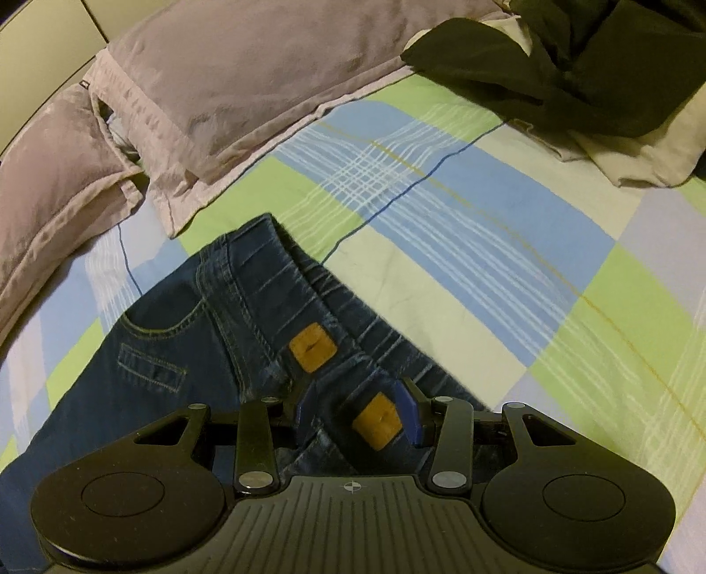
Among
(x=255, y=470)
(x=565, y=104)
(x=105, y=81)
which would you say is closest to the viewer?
(x=255, y=470)

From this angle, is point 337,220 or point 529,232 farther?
point 337,220

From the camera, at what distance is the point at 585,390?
160 mm

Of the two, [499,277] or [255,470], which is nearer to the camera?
[255,470]

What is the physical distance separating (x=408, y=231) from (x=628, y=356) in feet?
0.61

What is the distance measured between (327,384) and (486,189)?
20.1 centimetres

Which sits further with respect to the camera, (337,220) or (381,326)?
(337,220)

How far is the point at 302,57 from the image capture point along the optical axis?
13.95 inches

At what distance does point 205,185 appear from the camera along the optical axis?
1.145 ft

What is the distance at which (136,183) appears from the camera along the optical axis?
0.38 meters

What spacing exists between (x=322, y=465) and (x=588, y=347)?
17.9cm

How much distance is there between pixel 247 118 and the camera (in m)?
0.35

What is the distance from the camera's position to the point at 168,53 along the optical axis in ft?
1.07

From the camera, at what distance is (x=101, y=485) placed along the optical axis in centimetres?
4.5

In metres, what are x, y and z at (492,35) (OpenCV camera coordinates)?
(0.173, -0.326, 0.276)

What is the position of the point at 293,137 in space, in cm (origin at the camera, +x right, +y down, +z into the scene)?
(-6.7, -19.8, 35.7)

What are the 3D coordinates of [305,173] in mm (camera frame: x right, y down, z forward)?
(-45, -133, 318)

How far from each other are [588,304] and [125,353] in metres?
0.39

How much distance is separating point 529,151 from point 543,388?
8.79 inches

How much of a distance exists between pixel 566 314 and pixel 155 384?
0.32 metres

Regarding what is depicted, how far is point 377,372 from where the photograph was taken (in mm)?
195

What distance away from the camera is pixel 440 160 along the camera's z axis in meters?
0.28

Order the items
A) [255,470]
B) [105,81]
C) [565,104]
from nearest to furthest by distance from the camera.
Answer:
[255,470]
[565,104]
[105,81]
